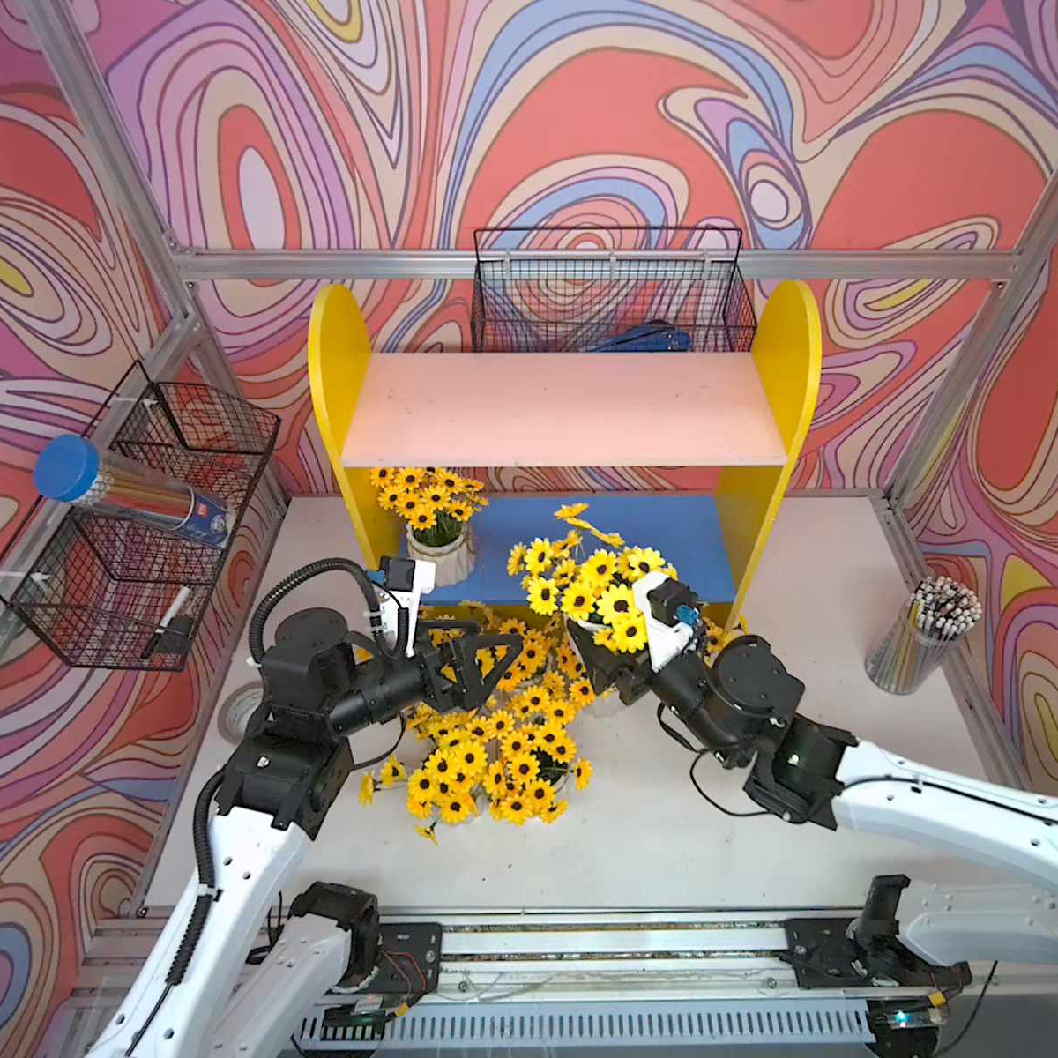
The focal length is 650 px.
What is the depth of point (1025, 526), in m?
0.93
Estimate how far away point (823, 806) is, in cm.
53.0
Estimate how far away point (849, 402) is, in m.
1.13
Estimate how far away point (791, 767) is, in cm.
55.6
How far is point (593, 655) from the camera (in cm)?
62.7
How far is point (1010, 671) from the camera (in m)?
0.97
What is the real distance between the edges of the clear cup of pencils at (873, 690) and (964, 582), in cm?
20.9
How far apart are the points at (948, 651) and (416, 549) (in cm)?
73.6
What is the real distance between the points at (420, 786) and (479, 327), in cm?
63.0
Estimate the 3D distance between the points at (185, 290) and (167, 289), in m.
0.03
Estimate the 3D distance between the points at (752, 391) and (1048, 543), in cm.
48.0
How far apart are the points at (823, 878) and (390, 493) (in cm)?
73.8
